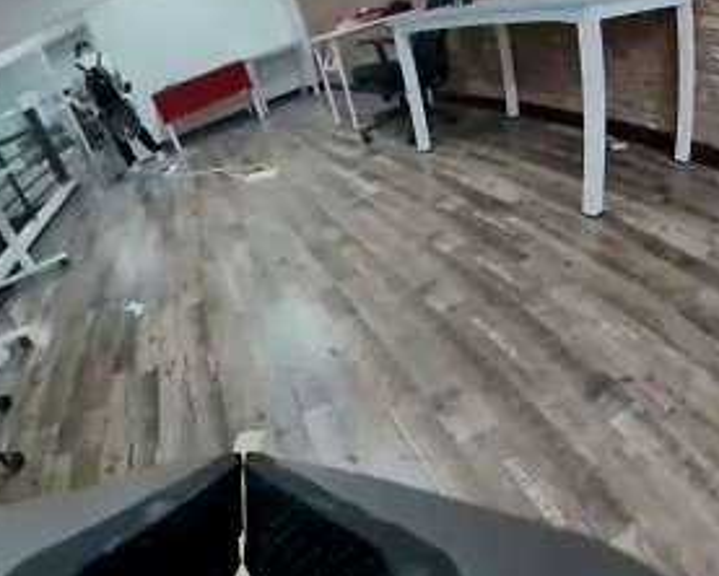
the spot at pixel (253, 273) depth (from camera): 1.583 m
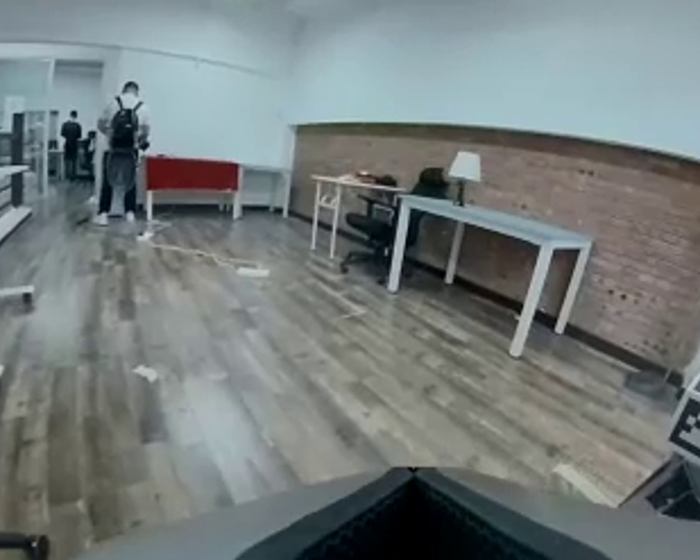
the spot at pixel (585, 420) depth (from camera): 1.281 m
